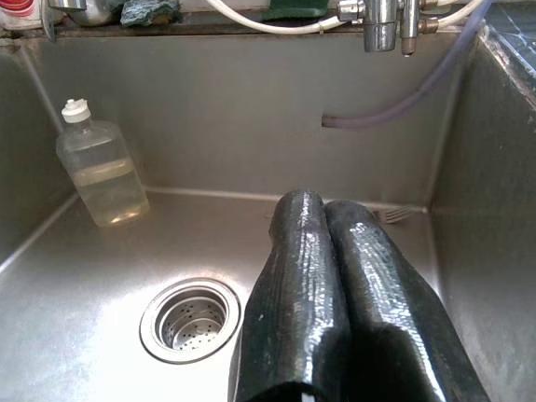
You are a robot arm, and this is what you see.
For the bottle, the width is 0.080 metres.
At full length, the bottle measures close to 0.168 metres.
